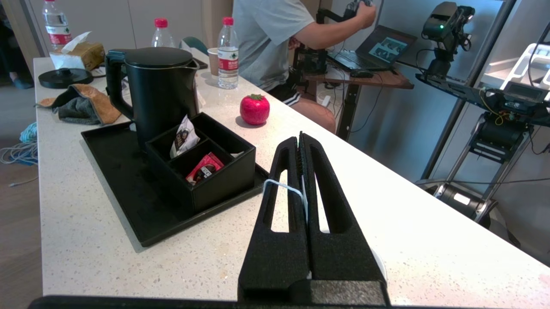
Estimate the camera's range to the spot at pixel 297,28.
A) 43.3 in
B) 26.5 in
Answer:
A
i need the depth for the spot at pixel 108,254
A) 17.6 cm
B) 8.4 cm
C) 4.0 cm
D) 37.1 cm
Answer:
D
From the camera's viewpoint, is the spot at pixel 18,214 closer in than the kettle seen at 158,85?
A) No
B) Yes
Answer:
A
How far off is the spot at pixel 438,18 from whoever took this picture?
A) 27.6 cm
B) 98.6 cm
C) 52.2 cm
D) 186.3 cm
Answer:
B
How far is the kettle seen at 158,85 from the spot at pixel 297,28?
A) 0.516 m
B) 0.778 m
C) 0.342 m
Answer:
B
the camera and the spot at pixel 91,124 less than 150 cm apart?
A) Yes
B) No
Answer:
A
